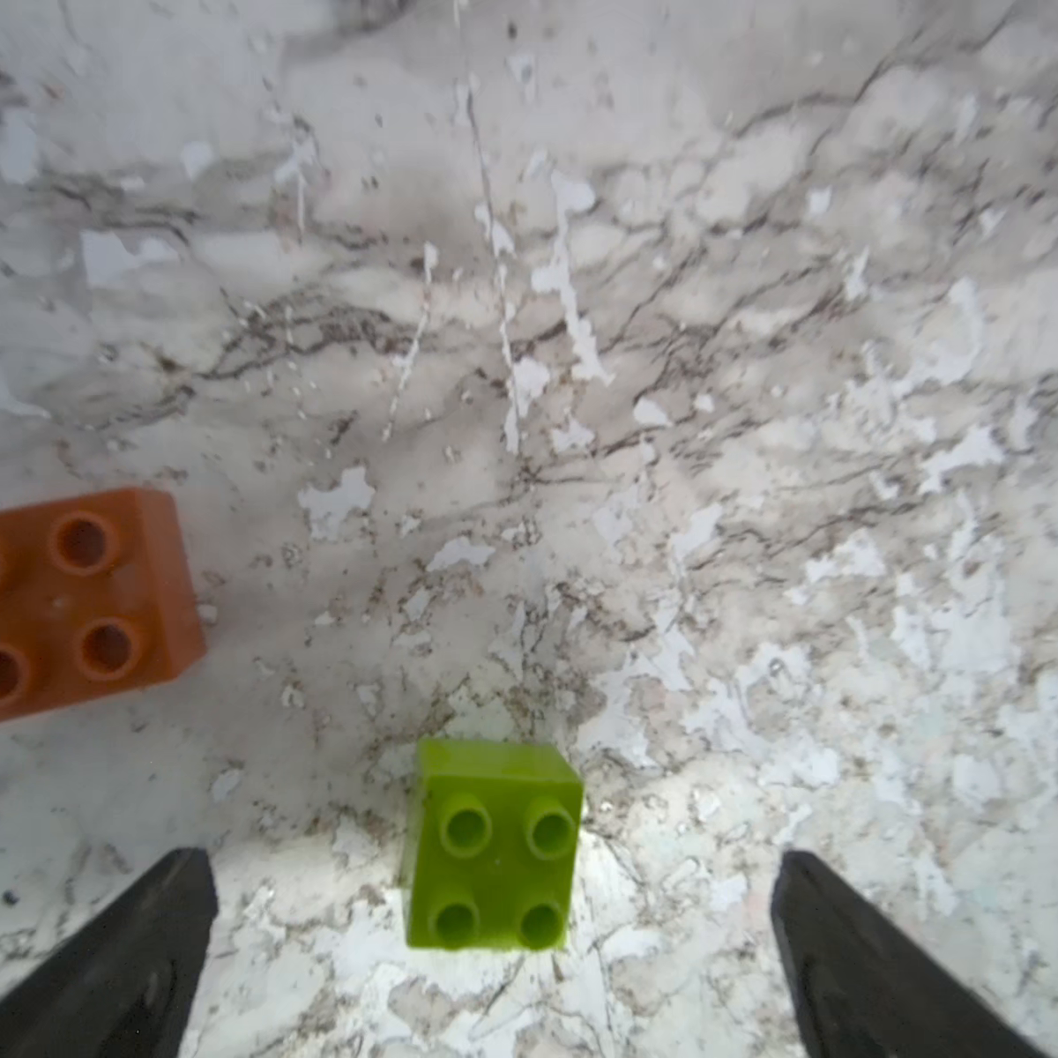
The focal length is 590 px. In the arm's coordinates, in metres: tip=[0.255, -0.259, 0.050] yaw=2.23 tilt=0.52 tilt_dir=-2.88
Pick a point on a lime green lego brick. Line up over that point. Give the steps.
Lime green lego brick: pixel (493, 861)
Where the gripper would land: (468, 840)
Offset right in the image: about 0.004 m
Offset up in the image: about -0.004 m
Image right, in the arm's axes = (cos(yaw), sin(yaw)) = (cos(2.23), sin(2.23)) = (-0.612, 0.790)
Image up, in the arm's axes = (-sin(yaw), cos(yaw)) = (-0.790, -0.612)
Move = offset right * image right + offset up * image up = 0.004 * (-0.612, 0.790) + (-0.004) * (-0.790, -0.612) = (0.001, 0.006) m
Target = tip + move = (0.255, -0.259) + (0.001, 0.006) = (0.256, -0.253) m
Distance to move = sqrt(0.001^2 + 0.006^2) = 0.006 m
Already lined up (within 0.02 m)? 0.006 < 0.02, so yes
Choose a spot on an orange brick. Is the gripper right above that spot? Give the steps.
Orange brick: pixel (61, 606)
Where the gripper would land: (468, 840)
Offset right in the image: about -0.067 m
Offset up in the image: about 0.041 m
Image right, in the arm's axes = (cos(yaw), sin(yaw)) = (cos(2.23), sin(2.23)) = (-0.612, 0.790)
Image up, in the arm's axes = (-sin(yaw), cos(yaw)) = (-0.790, -0.612)
Move = offset right * image right + offset up * image up = -0.067 * (-0.612, 0.790) + 0.041 * (-0.790, -0.612) = (0.009, -0.078) m
Target = tip + move = (0.255, -0.259) + (0.009, -0.078) = (0.264, -0.337) m
Distance to move = sqrt(0.009^2 + (-0.078)^2) = 0.079 m
Lined up (within 0.02 m)? 0.079 >= 0.02, so no
